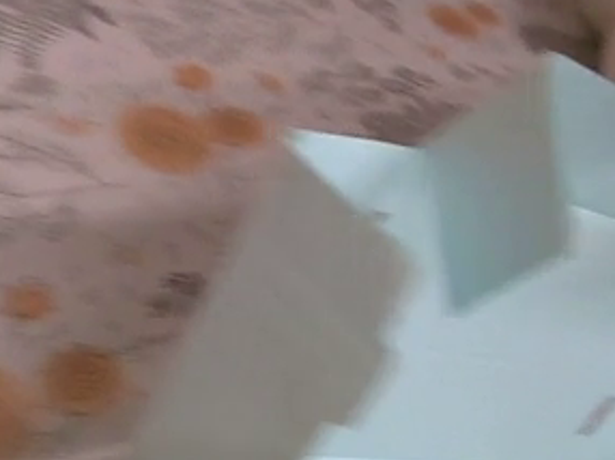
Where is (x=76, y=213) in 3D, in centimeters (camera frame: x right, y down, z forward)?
(-9.6, -0.6, 34.6)

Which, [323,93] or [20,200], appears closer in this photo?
[20,200]

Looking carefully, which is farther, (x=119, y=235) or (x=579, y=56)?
(x=579, y=56)

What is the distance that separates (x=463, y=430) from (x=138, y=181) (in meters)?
0.181

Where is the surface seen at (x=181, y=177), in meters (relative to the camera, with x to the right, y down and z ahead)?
(-0.058, -0.024, 0.384)

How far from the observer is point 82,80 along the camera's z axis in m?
0.405

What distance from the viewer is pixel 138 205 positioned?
1.188 feet

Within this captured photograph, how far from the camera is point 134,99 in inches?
16.09

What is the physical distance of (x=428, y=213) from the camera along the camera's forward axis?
19.1 centimetres

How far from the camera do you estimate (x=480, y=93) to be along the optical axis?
0.546 m

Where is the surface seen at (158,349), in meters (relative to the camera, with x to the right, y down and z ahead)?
(-0.057, 0.045, 0.315)

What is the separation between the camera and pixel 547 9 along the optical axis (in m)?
0.681

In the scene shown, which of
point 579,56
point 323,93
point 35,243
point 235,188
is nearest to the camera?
point 35,243

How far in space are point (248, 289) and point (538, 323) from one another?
12.4 centimetres

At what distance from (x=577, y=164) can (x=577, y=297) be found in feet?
0.210

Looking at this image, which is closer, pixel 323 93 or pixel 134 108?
pixel 134 108

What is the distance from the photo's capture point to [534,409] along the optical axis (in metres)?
0.285

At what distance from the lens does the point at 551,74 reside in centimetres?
17.0

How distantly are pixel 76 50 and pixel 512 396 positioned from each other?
27.2cm

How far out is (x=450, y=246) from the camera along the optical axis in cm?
18.3

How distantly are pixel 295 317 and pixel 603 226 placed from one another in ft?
0.403

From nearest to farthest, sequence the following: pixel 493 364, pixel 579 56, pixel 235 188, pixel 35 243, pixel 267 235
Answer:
pixel 267 235 < pixel 493 364 < pixel 35 243 < pixel 235 188 < pixel 579 56

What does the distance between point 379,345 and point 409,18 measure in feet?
1.553
